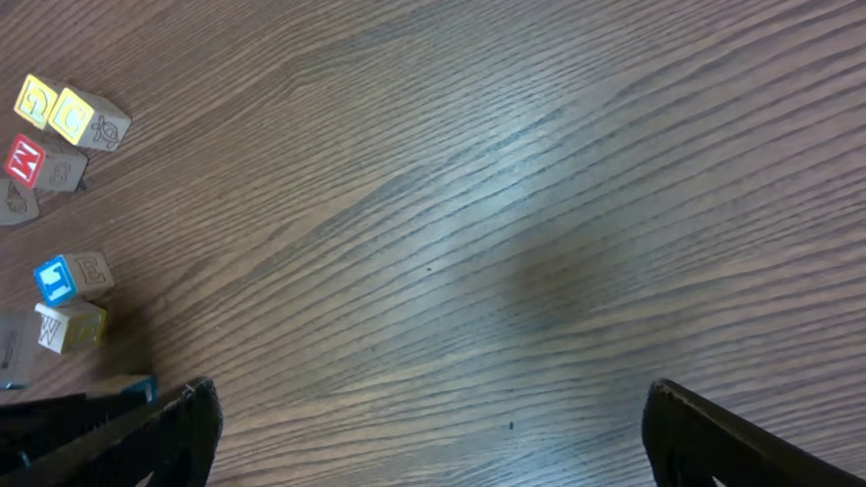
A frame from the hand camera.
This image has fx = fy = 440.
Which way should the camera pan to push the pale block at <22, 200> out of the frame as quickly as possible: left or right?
right
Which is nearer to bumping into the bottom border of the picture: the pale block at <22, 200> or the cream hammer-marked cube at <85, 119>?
the pale block
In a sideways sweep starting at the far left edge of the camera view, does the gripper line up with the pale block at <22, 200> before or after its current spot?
before
